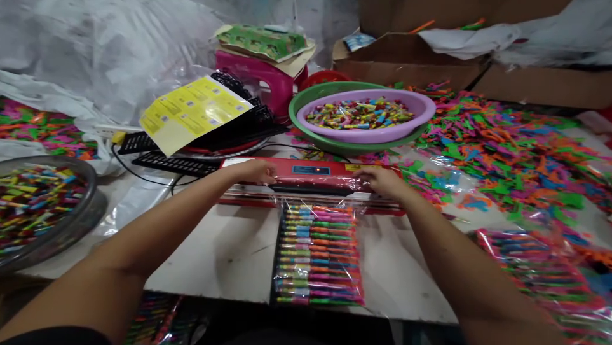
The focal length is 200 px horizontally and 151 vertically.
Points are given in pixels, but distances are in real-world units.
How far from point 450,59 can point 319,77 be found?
40.6 centimetres

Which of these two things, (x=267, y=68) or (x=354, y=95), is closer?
(x=267, y=68)

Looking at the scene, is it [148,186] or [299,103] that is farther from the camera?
[299,103]

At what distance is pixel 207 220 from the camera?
45.1 cm

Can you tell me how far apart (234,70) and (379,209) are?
622 mm

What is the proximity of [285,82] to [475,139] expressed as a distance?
63.0 cm

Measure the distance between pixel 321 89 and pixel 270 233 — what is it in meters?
0.611

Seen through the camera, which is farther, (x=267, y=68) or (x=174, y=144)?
(x=267, y=68)

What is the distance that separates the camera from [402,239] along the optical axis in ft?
1.595

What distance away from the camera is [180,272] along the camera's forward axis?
0.385m

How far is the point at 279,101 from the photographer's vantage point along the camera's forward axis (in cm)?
61.8

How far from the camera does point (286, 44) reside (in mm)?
481

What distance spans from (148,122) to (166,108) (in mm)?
67

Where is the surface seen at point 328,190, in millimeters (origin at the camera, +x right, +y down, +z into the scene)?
(46, 48, 436)

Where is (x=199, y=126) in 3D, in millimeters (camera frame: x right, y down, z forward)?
(-255, -145, 449)

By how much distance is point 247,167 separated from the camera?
345 mm

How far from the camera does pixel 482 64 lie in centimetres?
67.7

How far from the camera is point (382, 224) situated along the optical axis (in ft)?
1.654

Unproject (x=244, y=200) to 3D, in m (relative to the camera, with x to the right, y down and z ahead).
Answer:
(-0.142, 0.083, 0.449)

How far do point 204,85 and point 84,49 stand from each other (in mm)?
333

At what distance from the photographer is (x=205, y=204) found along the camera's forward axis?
281 mm
